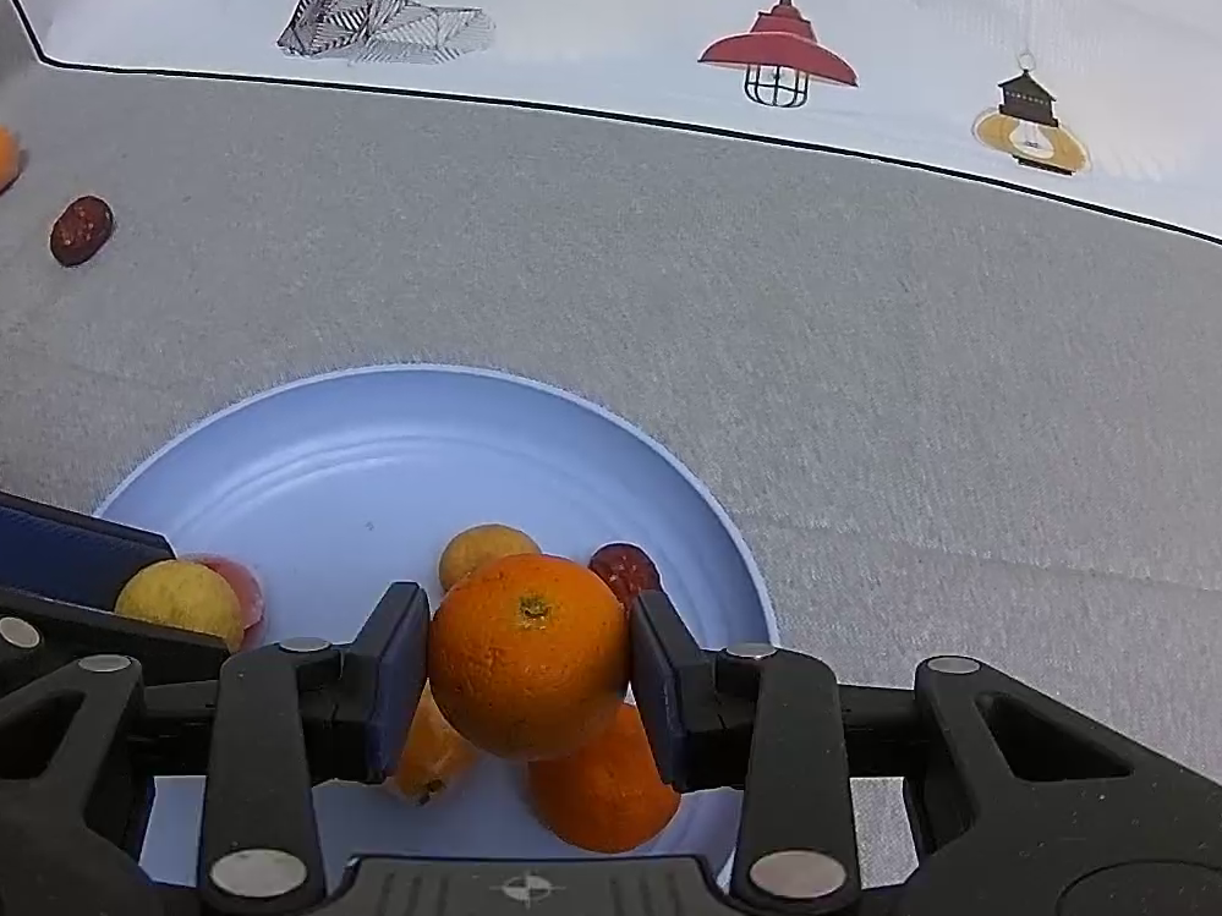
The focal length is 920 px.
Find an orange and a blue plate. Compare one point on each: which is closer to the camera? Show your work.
Orange: at (527, 642), depth ~ 13.3 cm
Blue plate: at (338, 488), depth ~ 28.1 cm
Depths: 13.3 < 28.1
Answer: orange
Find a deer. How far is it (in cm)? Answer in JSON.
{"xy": [344, 18], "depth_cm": 48.5}
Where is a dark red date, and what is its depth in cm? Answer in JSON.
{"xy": [86, 223], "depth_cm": 36.0}
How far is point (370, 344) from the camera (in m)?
0.329
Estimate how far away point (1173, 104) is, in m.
0.401
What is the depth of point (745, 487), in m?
0.283
